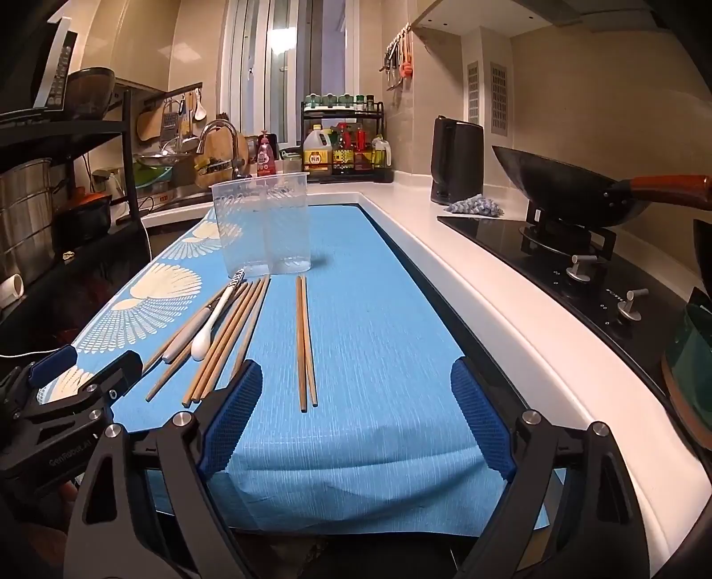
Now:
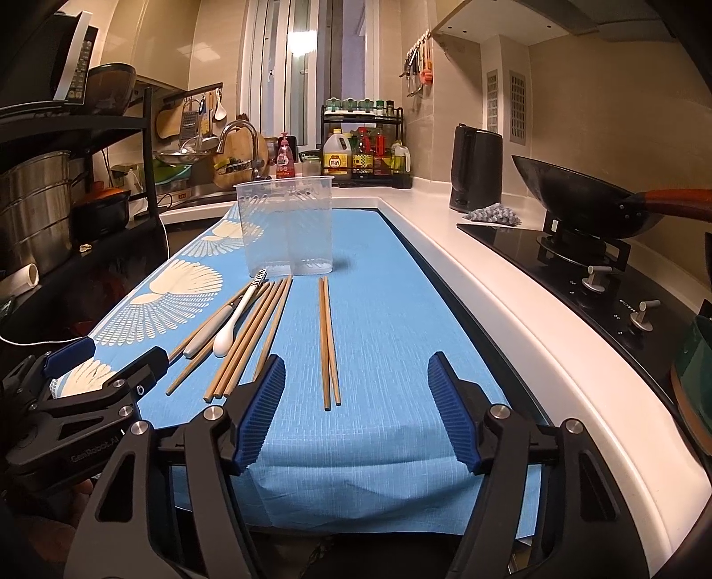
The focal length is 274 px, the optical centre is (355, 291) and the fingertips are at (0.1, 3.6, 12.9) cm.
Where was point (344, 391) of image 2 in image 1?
[321, 391]
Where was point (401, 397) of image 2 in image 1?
[380, 397]
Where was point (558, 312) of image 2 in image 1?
[542, 304]
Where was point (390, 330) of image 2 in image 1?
[369, 327]
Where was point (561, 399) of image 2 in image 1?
[546, 393]
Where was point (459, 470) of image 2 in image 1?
[442, 470]
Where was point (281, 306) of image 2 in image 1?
[258, 306]
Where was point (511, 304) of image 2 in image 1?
[493, 297]
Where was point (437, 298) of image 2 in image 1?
[417, 293]
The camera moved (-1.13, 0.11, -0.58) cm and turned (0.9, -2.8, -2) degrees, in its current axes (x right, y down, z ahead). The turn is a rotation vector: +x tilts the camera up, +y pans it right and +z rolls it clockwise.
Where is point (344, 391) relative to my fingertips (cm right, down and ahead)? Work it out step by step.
Match in image 1: (321, 391)
Lens distortion: too large to triangulate
Depth by eye: about 22.3 cm
Right of the camera: about -1.0 cm
Down from the camera: about 8.5 cm
Offset = (right, down, depth) - fingertips = (-1.0, 8.5, 22.3) - (0.1, 3.6, 12.9) = (-1.1, 4.9, 9.4) cm
Would the fingertips close on that exact spot? no
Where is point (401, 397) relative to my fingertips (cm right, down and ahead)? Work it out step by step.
Match in image 1: (380, 397)
Lens distortion: too large to triangulate
Depth by eye: about 21.6 cm
Right of the camera: about 3.9 cm
Down from the camera: about 8.9 cm
Offset = (right, down, depth) - fingertips = (3.9, 8.9, 21.6) - (0.1, 3.6, 12.9) = (3.8, 5.3, 8.7) cm
Would the fingertips close on that exact spot? no
